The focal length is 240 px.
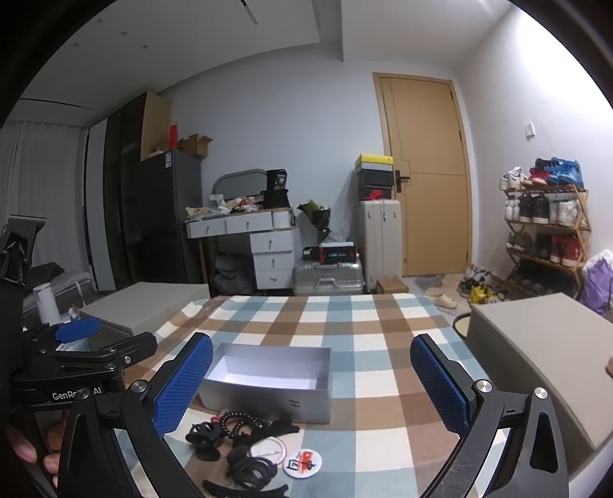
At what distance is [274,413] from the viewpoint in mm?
259

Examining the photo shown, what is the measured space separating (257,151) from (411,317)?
2121 millimetres

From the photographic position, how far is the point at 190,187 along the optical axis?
6.439 ft

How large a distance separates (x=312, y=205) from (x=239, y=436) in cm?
180.0

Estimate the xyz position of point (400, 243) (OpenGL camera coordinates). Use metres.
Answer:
(0.643, 0.165, -1.644)

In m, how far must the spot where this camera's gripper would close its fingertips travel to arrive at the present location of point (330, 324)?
0.412

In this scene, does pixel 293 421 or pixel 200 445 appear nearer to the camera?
pixel 200 445

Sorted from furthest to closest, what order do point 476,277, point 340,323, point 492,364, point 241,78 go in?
point 241,78 → point 476,277 → point 340,323 → point 492,364

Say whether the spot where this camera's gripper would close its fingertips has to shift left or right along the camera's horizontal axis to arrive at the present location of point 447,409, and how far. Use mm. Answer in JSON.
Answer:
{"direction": "right", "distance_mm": 49}

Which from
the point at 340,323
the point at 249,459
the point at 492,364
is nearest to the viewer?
the point at 249,459

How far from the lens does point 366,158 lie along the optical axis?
5.290ft

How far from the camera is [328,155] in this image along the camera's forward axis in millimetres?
2008

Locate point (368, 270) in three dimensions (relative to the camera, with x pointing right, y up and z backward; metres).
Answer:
(0.407, -0.031, -1.696)

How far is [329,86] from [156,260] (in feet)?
7.914

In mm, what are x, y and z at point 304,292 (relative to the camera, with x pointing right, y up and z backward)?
(-60, -175, -1581)

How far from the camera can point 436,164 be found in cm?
190.3

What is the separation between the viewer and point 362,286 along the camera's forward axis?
1.548m

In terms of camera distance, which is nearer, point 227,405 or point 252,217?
point 227,405

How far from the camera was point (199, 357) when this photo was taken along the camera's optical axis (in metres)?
0.091

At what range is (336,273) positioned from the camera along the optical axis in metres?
1.531

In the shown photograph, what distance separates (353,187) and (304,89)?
1.149m

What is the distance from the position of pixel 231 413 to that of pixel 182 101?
10.180 ft

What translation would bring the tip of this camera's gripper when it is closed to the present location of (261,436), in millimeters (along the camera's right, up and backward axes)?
(-59, -157, -84)

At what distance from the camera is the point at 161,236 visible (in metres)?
1.851

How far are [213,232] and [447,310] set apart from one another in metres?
1.861

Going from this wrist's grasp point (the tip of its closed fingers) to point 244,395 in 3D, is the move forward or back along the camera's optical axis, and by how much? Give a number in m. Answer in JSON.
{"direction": "forward", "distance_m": 0.128}

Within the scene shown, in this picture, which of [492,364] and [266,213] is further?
[266,213]
